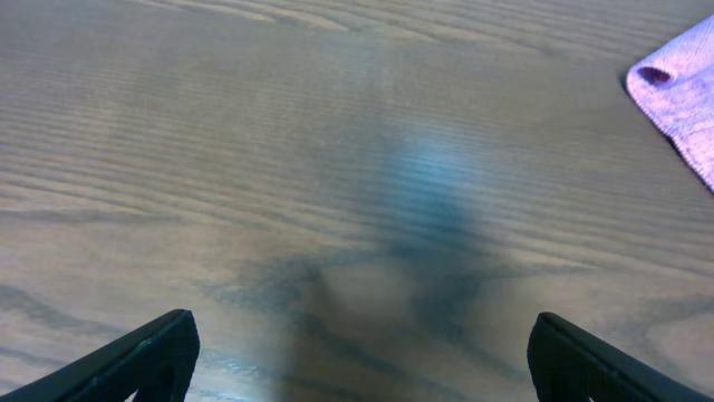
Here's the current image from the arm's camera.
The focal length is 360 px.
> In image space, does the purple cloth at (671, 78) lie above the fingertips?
Yes
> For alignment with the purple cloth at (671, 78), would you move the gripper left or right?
Right
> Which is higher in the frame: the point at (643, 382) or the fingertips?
The fingertips
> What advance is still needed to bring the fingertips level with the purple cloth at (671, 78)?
~22.9 cm
